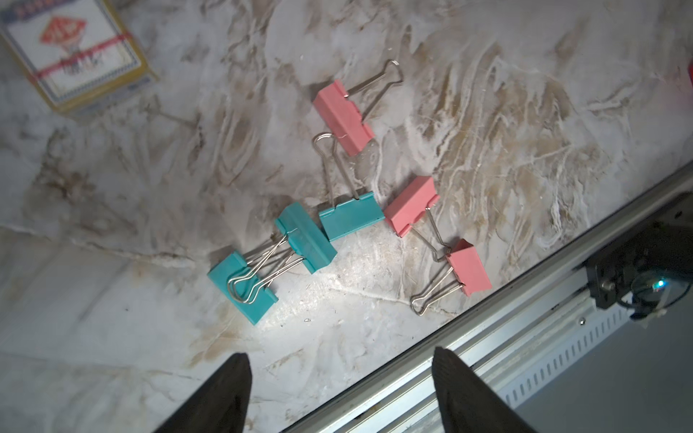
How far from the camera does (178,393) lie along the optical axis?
19.3 centimetres

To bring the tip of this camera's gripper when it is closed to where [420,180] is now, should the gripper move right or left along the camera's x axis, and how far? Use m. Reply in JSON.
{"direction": "right", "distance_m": 0.069}

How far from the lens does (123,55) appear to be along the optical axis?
0.143 meters

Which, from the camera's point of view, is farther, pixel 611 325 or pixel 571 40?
pixel 611 325

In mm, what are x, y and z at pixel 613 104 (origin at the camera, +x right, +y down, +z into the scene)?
(311, -130, 279)

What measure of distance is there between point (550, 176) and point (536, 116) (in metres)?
0.065

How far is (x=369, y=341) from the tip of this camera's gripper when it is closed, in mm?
151

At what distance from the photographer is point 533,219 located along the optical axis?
27.0 cm

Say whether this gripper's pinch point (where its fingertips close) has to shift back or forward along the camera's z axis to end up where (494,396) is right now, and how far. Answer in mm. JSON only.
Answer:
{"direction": "back", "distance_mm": 26}

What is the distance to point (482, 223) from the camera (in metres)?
0.252

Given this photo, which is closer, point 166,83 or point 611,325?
point 166,83

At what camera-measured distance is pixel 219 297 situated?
0.633ft

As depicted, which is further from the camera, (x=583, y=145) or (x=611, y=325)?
(x=611, y=325)

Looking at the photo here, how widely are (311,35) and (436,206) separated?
0.172m

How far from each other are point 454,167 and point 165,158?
0.793ft

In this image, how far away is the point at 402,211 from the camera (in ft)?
0.681

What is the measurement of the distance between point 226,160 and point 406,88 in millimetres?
160

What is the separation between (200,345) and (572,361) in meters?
0.438

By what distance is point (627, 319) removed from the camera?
1.101 feet

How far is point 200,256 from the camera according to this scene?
185 millimetres

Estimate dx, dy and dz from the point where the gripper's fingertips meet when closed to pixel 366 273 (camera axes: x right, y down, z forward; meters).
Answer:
(0.022, -0.008, 0.129)

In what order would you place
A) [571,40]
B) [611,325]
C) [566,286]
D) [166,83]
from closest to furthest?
1. [166,83]
2. [571,40]
3. [566,286]
4. [611,325]

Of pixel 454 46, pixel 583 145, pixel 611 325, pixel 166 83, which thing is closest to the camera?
pixel 166 83

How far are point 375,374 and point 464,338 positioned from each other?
0.343 ft

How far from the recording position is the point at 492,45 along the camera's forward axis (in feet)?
0.749

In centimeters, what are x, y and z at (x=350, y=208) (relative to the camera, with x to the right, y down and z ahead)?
(0.7, -1.3, 20.3)

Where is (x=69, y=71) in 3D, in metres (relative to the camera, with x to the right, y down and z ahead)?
(-0.155, -0.082, 0.138)
